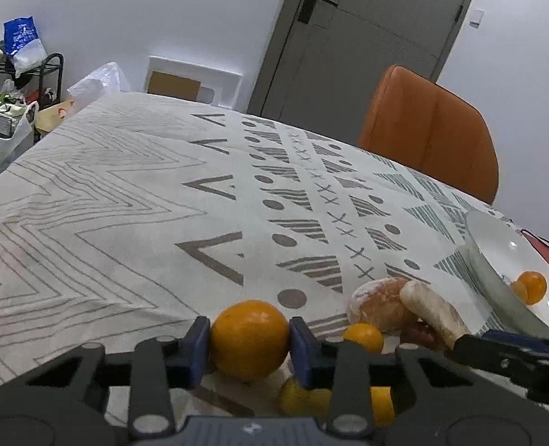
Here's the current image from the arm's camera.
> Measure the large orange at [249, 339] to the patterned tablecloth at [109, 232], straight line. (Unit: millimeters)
120 millimetres
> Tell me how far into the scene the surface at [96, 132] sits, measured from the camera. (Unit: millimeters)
292 millimetres
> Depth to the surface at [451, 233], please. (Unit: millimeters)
372 millimetres
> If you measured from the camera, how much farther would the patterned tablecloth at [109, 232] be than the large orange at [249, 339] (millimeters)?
66 millimetres
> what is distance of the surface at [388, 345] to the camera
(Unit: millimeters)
198 millimetres
